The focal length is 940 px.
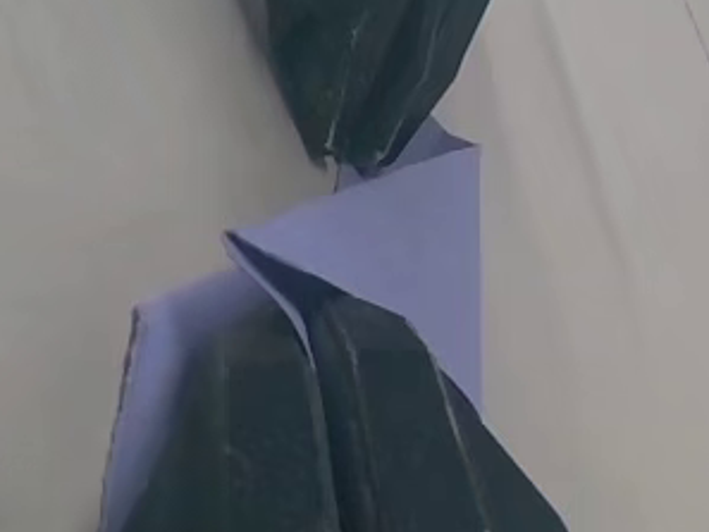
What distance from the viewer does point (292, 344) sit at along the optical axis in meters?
0.075

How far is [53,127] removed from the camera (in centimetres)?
10.8

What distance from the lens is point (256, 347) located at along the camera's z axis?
75 mm

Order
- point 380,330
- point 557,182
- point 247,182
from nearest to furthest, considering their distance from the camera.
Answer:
point 380,330 < point 247,182 < point 557,182

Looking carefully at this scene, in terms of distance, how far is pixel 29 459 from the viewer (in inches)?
3.39

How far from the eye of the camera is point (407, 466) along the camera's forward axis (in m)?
0.067

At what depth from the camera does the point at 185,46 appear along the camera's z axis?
0.446 ft

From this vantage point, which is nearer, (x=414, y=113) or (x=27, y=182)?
(x=27, y=182)

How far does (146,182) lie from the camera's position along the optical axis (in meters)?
0.116

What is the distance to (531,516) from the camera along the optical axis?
0.068 meters

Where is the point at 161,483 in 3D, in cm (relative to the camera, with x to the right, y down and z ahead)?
(-1.4, 1.6, 6.7)

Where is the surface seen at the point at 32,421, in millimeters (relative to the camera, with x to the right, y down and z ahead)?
(-31, 15, 88)

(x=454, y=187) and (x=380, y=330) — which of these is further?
(x=454, y=187)

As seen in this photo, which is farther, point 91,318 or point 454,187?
point 454,187

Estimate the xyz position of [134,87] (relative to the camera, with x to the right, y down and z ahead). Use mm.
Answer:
(-30, -24, 123)

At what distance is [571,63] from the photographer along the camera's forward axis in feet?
0.874

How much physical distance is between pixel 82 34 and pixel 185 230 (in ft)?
0.098

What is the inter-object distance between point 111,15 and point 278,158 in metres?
0.033

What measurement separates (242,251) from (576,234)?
13.6cm

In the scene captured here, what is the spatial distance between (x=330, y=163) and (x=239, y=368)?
0.082 meters

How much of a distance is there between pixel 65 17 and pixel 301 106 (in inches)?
1.61

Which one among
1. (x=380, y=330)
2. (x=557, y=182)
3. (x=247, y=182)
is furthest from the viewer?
(x=557, y=182)

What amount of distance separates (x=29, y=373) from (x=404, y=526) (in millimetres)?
45
